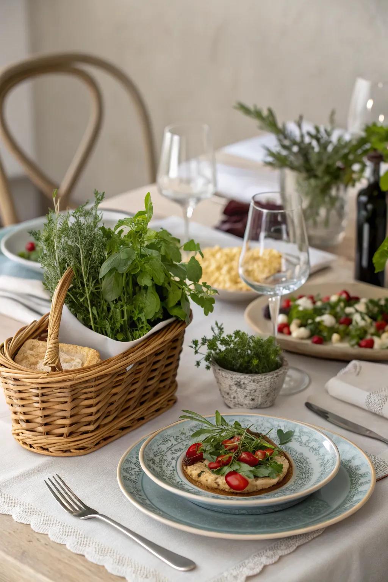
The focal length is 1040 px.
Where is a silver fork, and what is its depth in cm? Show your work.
Location: (89, 513)
Opposite edges: (44, 482), (191, 569)
Size in pixels = √((191 − 44)² + (569 − 482)²) = 171 px
Physical size ≈ 16.8 cm
Distance = focal length × physical size ÷ size in pixels = 1040 × 16.8 ÷ 171 = 102.2 cm
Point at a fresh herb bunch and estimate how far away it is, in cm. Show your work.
Location: (121, 270)
Opposite edges: (32, 233), (212, 310)
Size in pixels = √((212 − 32)² + (310 − 233)²) = 196 px
Physical size ≈ 21.7 cm
Distance = focal length × physical size ÷ size in pixels = 1040 × 21.7 ÷ 196 = 115.1 cm
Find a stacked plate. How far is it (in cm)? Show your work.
Location: (246, 516)
Opposite edges: (118, 483), (373, 483)
Size in pixels = 373 − 118 = 255 px
Physical size ≈ 25.2 cm
Distance = focal length × physical size ÷ size in pixels = 1040 × 25.2 ÷ 255 = 102.8 cm
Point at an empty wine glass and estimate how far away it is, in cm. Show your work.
Location: (289, 267)
Opposite edges: (270, 192), (291, 393)
Size in pixels = √((291 − 270)² + (393 − 192)²) = 202 px
Physical size ≈ 24.0 cm
Distance = focal length × physical size ÷ size in pixels = 1040 × 24.0 ÷ 202 = 123.6 cm
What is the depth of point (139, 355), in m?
1.126
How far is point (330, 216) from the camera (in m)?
1.771
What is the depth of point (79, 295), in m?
1.166
